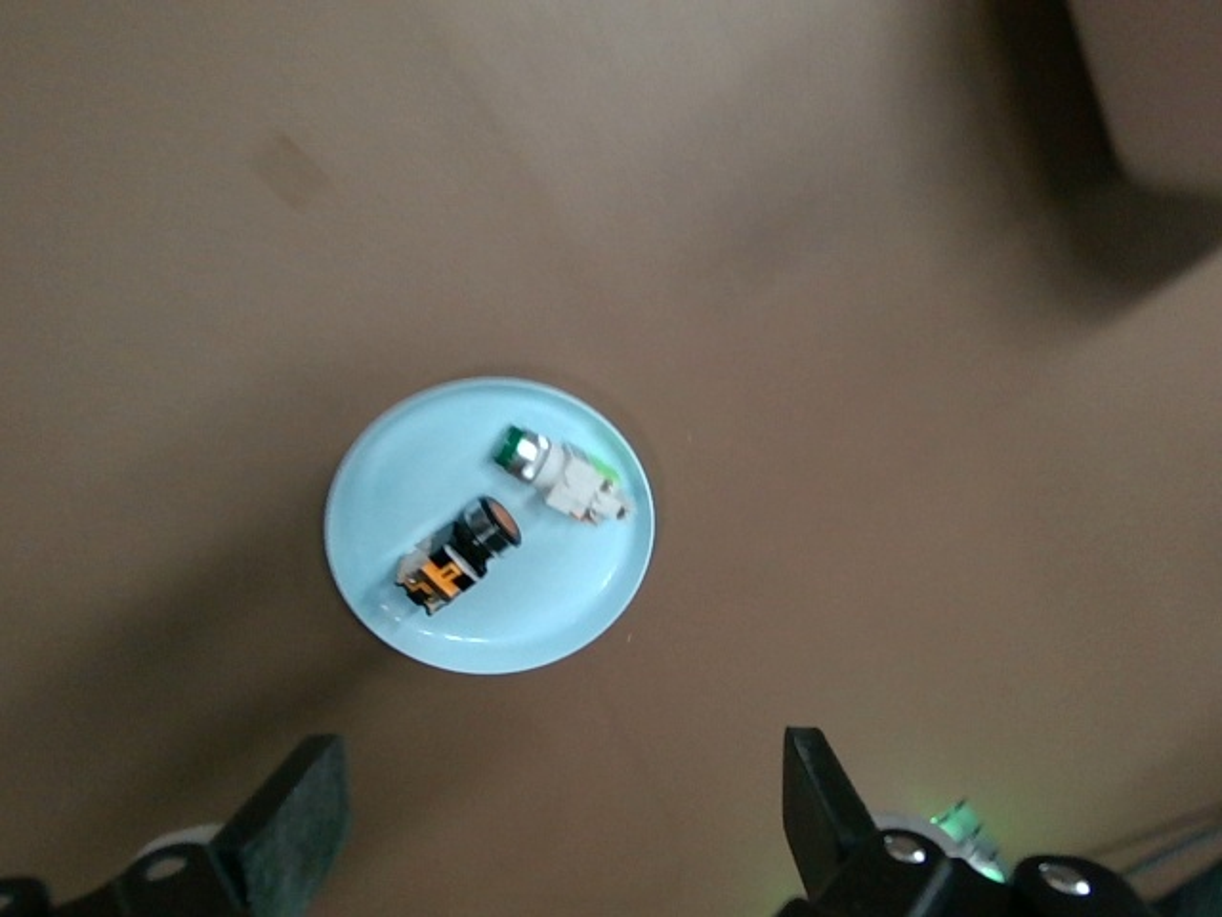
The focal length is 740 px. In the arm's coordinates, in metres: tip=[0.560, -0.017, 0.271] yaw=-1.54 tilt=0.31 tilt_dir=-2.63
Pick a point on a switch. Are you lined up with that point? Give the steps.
Switch: pixel (459, 554)
Going straight down, the gripper lands at: (525, 411)
Offset right in the picture ≈ -0.042 m
Offset up in the picture ≈ -0.071 m
Picture right, in the arm's axes = (cos(yaw), sin(yaw)) = (cos(-1.54), sin(-1.54)) = (0.031, -1.000)
Picture up, in the arm's axes = (-sin(yaw), cos(yaw)) = (1.000, 0.031)
Move = offset right * picture right + offset up * picture up = -0.042 * (0.031, -1.000) + (-0.071) * (1.000, 0.031) = (-0.072, 0.040) m
New position = tip + move = (0.560, -0.017) + (-0.072, 0.040) = (0.488, 0.023) m
Length of the move = sqrt((-0.072)^2 + 0.040^2) = 0.082 m
Lined up (within 0.02 m)? 0.082 >= 0.02, so no
